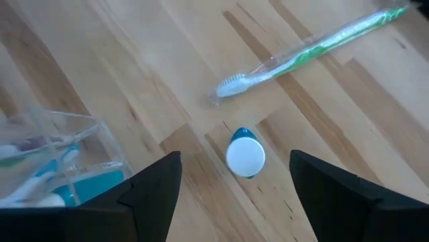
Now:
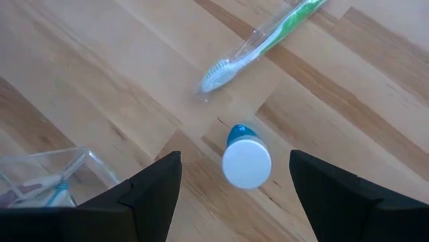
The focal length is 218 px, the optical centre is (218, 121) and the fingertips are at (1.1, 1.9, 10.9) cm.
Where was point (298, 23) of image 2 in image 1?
[308, 60]
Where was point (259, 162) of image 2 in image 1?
[256, 157]
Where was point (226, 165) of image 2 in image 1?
[229, 154]
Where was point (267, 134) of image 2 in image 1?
[262, 144]
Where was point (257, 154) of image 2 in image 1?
[255, 151]
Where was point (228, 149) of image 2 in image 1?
[233, 143]
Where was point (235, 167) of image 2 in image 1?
[236, 157]
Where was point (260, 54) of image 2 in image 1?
[272, 77]
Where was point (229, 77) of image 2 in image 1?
[241, 90]
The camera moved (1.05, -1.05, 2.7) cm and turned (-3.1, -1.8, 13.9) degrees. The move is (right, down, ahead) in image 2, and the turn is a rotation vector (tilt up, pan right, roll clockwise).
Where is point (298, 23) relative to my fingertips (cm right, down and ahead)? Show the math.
In image 1: (308, 60)
Lens distortion: small
Corrected for the turn = (308, 60) rotated by (3.1, 1.8, -13.9) degrees = (299, 25)
Disparity in y = 25 - 23 = 2 px, too small to triangulate
Depth: about 17.1 cm
Right of the camera = (x - centre x) * depth / focal length = (298 - 218) * 17.1 / 218 = 6.3 cm
Down from the camera = (y - centre y) * depth / focal length = (23 - 121) * 17.1 / 218 = -7.7 cm
From the fingertips = (right, down, depth) - fingertips = (6.3, -7.7, 17.1) - (1.1, 1.9, 10.9) = (5.2, -9.6, 6.2) cm
Would the fingertips close on that exact spot? no
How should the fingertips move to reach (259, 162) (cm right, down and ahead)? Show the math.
In image 1: (256, 157)
Lens distortion: small
Corrected for the turn = (256, 157) rotated by (3.1, 1.8, -13.9) degrees = (269, 134)
Disparity in y = 134 - 162 = -28 px
Pixels from centre = 134 - 121 = 13 px
Depth = (focal length * move down - pixels from centre * move ahead) / disparity = (218 * (-1.05) - 13 * 2.7) / (-28) = (-228.9 - 35.1) / (-28) = -264 / (-28) = 9.4 cm
Right of the camera = (x - centre x) * depth / focal length = (259 - 218) * 9.4 / 218 = 1.8 cm
Down from the camera = (y - centre y) * depth / focal length = (162 - 121) * 9.4 / 218 = 1.8 cm
From the fingertips = (right, down, depth) - fingertips = (1.8, 1.8, 9.4) - (1.1, 1.9, 10.9) = (0.7, -0.1, -1.5) cm
Would the fingertips close on that exact spot? yes
